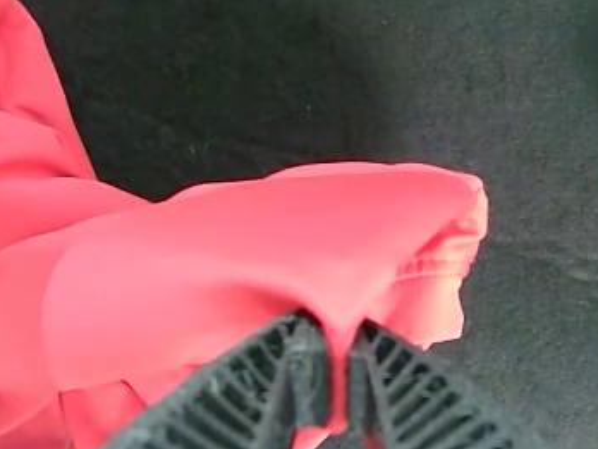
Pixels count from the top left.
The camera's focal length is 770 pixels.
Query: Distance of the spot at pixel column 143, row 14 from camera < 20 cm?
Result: No.
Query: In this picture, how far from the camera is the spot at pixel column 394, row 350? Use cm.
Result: 12.0 cm.
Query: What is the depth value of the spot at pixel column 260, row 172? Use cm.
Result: 28.7 cm.
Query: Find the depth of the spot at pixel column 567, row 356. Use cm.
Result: 27.8 cm.
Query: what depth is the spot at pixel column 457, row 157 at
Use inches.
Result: 10.9 in.
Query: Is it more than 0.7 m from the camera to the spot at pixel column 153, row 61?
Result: No.
